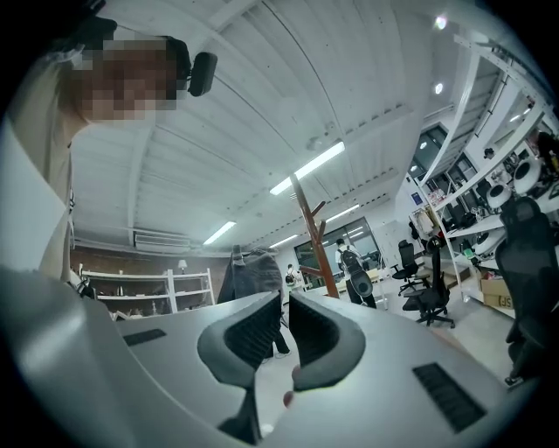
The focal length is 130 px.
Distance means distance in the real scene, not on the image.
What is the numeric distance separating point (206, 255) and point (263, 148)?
364.2 cm

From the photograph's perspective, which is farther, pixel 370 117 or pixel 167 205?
pixel 167 205

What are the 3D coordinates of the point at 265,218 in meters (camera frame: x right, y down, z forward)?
(-0.463, -0.232, 3.538)

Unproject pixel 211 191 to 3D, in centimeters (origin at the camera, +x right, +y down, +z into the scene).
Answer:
(-121.3, -60.8, 204.6)

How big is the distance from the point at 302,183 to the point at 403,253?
116.53 inches

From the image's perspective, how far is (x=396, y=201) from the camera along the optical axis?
398.6 centimetres

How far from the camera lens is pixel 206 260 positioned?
12.936ft

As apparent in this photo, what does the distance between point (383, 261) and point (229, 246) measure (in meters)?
5.737

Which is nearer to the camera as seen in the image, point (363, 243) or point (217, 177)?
point (217, 177)

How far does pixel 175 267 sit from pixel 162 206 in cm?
210.8

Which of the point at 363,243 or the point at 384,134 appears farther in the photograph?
the point at 363,243

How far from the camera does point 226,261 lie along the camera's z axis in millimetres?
4518

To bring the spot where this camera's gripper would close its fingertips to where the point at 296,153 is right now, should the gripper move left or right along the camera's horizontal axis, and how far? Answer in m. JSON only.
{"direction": "right", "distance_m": 0.207}

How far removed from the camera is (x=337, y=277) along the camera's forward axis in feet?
17.209

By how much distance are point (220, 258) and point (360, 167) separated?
194.66 inches

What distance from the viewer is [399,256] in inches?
136.45

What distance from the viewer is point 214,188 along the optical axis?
201.3cm

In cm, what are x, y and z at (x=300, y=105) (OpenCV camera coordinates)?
(18.7, -134.3, 114.9)

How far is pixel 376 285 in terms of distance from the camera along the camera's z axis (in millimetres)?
3509

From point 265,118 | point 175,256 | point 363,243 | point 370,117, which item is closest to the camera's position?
point 265,118

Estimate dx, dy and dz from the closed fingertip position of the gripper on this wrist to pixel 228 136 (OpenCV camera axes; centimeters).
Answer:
(-63.5, -110.9, 120.2)

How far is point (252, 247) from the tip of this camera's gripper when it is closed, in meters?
5.121

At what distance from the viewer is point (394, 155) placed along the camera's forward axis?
2192 millimetres

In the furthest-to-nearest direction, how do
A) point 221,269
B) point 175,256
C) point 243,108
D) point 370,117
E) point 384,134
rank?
1. point 221,269
2. point 175,256
3. point 384,134
4. point 370,117
5. point 243,108

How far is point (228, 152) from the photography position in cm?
150.7

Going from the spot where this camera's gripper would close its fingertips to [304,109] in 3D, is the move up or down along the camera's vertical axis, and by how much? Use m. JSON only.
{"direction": "up", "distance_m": 1.389}

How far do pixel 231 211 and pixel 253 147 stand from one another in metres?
1.606
